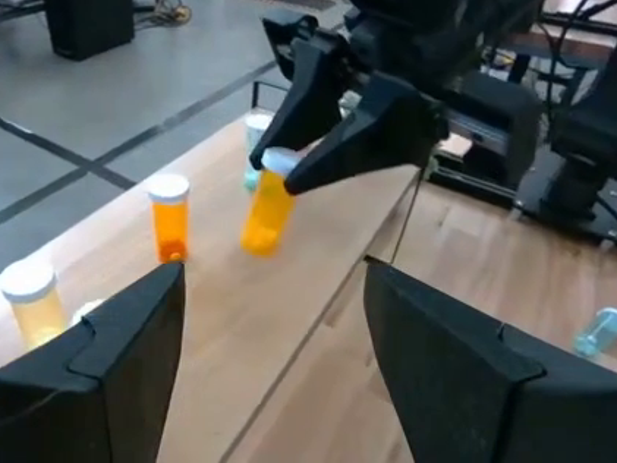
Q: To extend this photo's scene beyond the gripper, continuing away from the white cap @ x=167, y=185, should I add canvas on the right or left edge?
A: right
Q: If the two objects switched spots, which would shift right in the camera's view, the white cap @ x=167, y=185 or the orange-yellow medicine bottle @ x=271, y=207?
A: the white cap
